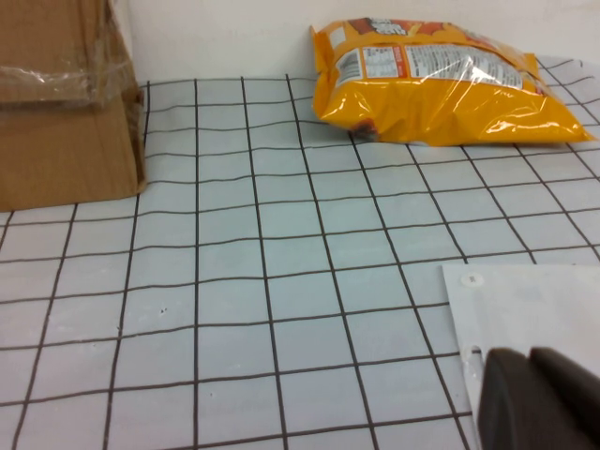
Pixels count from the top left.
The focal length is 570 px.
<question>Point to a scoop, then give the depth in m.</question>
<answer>I don't see the scoop anywhere in the frame.</answer>
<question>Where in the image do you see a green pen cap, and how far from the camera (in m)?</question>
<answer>I can't tell, because I don't see any green pen cap.</answer>
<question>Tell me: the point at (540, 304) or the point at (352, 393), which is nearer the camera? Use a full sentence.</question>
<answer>The point at (540, 304) and the point at (352, 393) differ in depth, and the closer of them is the point at (352, 393).</answer>
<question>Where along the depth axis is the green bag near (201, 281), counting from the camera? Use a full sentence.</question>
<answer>This image doesn't seem to have a green bag in it.</answer>
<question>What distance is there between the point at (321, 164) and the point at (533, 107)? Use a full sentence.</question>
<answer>distance from the point at (321, 164) to the point at (533, 107) is roughly 0.205 meters</answer>
